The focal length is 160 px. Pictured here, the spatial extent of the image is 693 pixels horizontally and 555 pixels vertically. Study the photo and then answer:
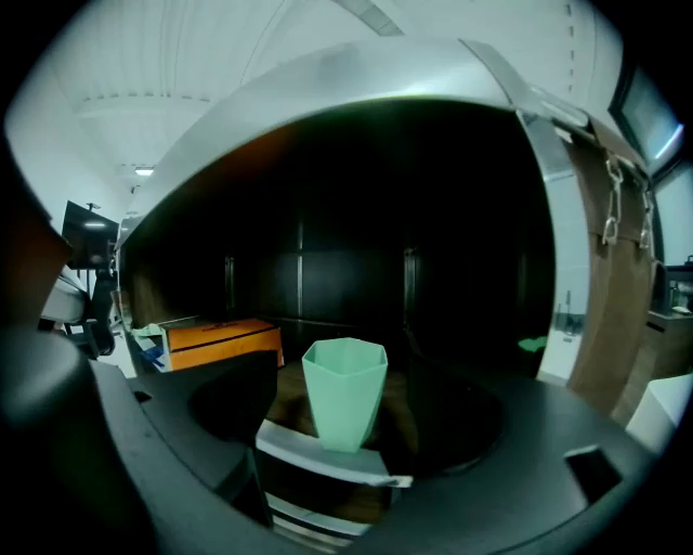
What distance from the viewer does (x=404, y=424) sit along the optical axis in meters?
0.13

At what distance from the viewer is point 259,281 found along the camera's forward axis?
60.6 cm

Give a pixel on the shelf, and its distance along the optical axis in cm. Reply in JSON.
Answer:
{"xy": [287, 404], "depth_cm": 16.3}

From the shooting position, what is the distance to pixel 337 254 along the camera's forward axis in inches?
20.55

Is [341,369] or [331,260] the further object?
[331,260]

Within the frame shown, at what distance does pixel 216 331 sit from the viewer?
0.19 metres

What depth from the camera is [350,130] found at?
0.216ft

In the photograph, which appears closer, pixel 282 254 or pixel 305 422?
pixel 305 422

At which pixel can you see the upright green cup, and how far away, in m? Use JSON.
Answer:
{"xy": [344, 381], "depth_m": 0.071}

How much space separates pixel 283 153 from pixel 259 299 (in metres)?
0.62

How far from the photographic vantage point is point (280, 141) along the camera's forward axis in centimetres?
7.1

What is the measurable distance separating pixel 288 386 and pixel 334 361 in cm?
14.6

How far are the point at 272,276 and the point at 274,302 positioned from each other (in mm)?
98

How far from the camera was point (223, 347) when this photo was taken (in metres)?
0.17

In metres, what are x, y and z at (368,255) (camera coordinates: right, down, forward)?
(0.080, -0.065, 0.496)

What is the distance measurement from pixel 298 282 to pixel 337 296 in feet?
0.49

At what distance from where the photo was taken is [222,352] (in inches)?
6.52

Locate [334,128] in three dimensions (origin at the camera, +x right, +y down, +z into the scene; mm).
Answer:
(-4, -72, 64)

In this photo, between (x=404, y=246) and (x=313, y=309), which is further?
(x=313, y=309)
